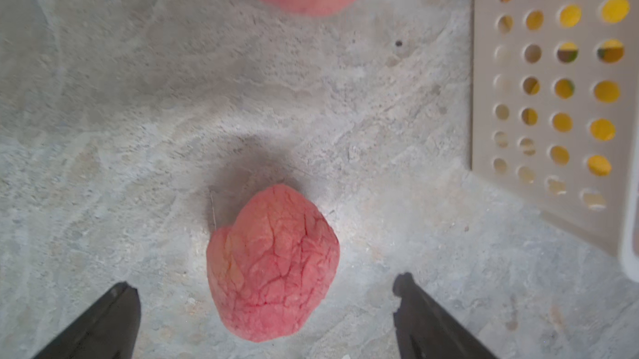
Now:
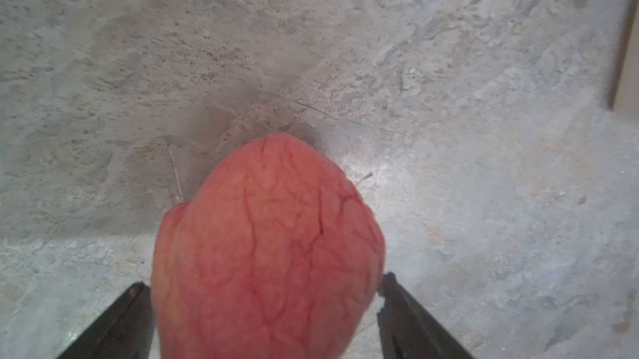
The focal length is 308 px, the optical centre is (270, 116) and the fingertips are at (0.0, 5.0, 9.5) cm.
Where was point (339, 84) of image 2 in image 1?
[313, 155]
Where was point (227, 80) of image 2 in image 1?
[248, 152]
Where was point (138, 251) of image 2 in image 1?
[183, 264]
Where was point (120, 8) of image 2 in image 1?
[192, 113]
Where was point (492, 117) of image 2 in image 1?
[403, 175]
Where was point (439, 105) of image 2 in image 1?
[371, 167]
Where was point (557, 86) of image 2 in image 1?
[438, 156]
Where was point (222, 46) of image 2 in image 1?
[246, 133]
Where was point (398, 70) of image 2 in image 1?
[346, 147]
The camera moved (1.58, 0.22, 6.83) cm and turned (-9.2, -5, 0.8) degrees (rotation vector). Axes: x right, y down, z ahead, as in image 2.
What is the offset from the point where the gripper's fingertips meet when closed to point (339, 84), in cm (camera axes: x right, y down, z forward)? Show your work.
Match in image 1: (313, 155)
Lens distortion: small, but non-square pixels can throw off triangulation
Depth ≈ 10.0 cm
Right of the camera = (x − centre x) × depth / focal length = (339 − 270) × 10.0 / 308 = 2.2 cm
Down from the camera = (y − centre y) × depth / focal length = (84 − 116) × 10.0 / 308 = -1.0 cm
From the fingertips = (right, down, depth) − fingertips = (2.2, -1.0, 10.0) − (0.0, 5.0, 9.5) = (2.2, -6.0, 0.5) cm
Between the fingers? no
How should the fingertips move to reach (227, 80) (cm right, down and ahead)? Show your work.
Match in image 1: (248, 152)
Lens distortion: small
Corrected for the turn = (248, 152) rotated by (9.2, 5, -0.8) degrees = (275, 102)
Disparity in x = 275 − 227 = 48 px
Pixels from centre = 275 − 270 = 5 px
Depth = (focal length × move right − pixels from centre × move ahead) / disparity = (308 × 1.58 − 5 × 6.83) / 48 = (486.64 − 34.15) / 48 = 452.49 / 48 = 9.4 cm
Right of the camera = (x − centre x) × depth / focal length = (227 − 270) × 9.4 / 308 = -1.3 cm
Down from the camera = (y − centre y) × depth / focal length = (80 − 116) × 9.4 / 308 = -1.1 cm
From the fingertips = (right, down, depth) − fingertips = (-1.3, -1.1, 9.4) − (0.0, 5.0, 9.5) = (-1.3, -6.1, -0.1) cm
Between the fingers? no
